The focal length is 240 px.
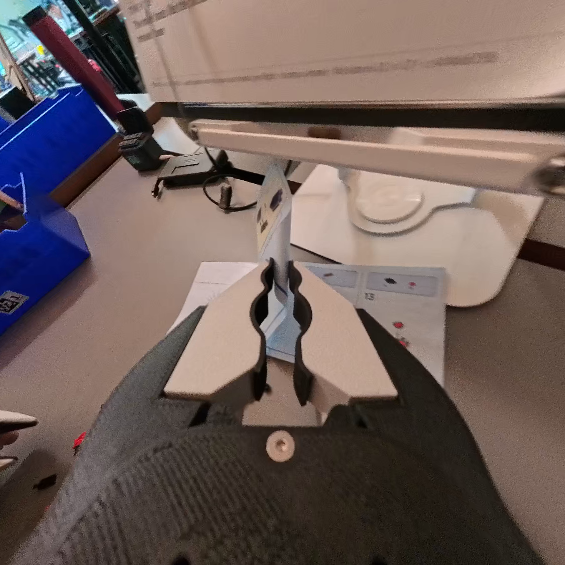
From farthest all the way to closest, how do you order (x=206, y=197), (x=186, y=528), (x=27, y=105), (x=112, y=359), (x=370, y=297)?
(x=27, y=105) > (x=206, y=197) > (x=112, y=359) > (x=370, y=297) > (x=186, y=528)

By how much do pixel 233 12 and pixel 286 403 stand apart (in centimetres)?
24.7

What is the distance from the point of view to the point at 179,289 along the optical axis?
305 mm

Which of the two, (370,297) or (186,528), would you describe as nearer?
(186,528)

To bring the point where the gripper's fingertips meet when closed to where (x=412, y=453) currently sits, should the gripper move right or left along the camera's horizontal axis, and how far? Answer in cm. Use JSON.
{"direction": "right", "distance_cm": 2.7}

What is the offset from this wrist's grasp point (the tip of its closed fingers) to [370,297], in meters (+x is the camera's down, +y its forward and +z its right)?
(0.028, 0.060, 0.079)

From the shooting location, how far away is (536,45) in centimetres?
6.5

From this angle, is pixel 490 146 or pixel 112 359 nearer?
pixel 490 146

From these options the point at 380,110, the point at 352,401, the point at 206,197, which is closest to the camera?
the point at 352,401

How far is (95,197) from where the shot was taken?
21.21 inches

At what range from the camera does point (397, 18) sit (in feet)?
0.260

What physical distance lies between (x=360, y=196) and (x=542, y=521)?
0.862 ft

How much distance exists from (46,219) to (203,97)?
40.2 centimetres

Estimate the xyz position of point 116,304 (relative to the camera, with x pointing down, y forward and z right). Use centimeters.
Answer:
(3.1, 33.4, -23.4)

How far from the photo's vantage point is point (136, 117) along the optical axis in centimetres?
45.4

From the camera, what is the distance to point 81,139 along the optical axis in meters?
0.573

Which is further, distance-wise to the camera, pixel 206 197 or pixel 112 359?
pixel 206 197

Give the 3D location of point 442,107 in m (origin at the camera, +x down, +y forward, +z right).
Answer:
(-0.063, 0.085, 0.057)

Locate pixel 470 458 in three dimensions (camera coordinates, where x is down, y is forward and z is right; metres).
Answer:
(0.038, 0.052, 0.041)

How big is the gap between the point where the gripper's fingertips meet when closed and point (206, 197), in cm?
29.1

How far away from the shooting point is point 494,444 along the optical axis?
14.6cm

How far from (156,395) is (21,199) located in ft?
2.157

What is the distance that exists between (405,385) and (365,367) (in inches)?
0.44

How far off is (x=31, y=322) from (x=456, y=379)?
0.576m

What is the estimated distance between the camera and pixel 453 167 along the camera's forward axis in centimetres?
8.2

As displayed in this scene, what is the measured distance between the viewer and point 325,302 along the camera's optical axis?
0.097m

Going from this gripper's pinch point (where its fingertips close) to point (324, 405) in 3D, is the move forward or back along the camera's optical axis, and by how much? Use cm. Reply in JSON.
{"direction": "back", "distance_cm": 8.1}
